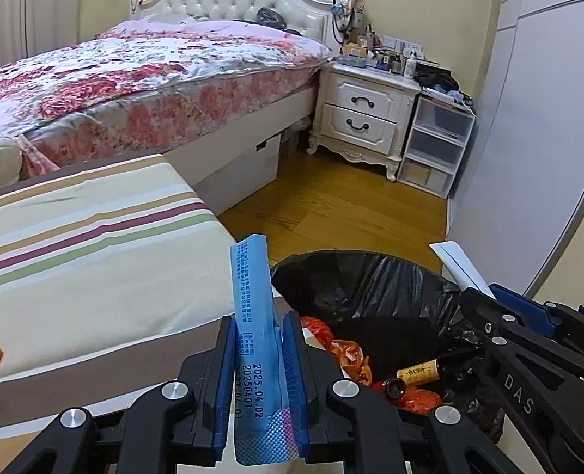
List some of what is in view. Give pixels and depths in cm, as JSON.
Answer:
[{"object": "brown bottle", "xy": [415, 374], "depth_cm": 32.5}, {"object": "striped bed", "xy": [36, 270], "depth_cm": 20.0}, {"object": "blue tube", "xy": [254, 313], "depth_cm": 11.8}, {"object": "black-lined trash bin", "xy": [369, 281], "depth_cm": 38.1}]

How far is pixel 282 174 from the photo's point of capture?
5.474 ft

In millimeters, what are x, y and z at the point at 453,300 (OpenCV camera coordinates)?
(187, 71, 348)

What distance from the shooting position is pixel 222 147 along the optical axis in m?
1.119

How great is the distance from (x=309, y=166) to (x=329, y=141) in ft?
0.648

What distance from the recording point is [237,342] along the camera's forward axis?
0.364 ft

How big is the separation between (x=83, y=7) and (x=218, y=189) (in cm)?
268.6

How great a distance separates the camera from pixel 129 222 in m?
0.258

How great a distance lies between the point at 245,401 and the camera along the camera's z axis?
10.2 centimetres

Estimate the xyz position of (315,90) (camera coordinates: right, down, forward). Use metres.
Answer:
(0.138, -0.795, 1.691)

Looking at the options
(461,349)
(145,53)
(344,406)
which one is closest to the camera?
(344,406)

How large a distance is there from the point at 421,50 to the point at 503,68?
2.593 ft

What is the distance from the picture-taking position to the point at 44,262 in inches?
8.17

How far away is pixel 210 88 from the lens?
0.912 metres

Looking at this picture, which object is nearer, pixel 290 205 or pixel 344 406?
pixel 344 406

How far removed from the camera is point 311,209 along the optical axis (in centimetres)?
145.7

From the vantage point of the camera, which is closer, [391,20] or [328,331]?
[328,331]

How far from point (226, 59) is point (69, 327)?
1.057m
